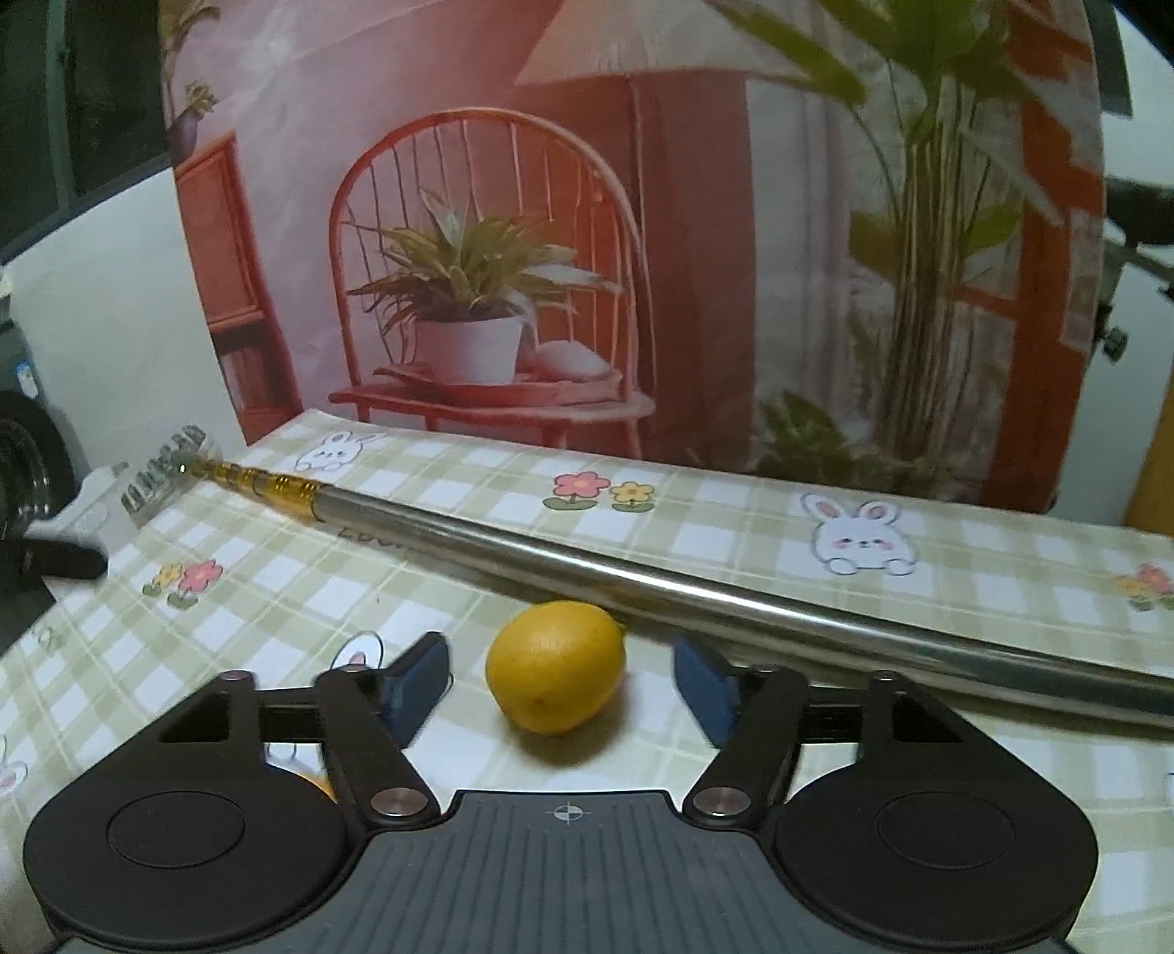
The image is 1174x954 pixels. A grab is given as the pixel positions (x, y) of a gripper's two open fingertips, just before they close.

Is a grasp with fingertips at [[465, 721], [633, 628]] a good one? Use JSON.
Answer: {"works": true}

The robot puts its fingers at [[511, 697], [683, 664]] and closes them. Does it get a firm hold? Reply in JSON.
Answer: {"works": false, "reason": "finger_hits_object"}

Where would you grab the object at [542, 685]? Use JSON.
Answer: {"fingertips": [[480, 707], [632, 649]]}

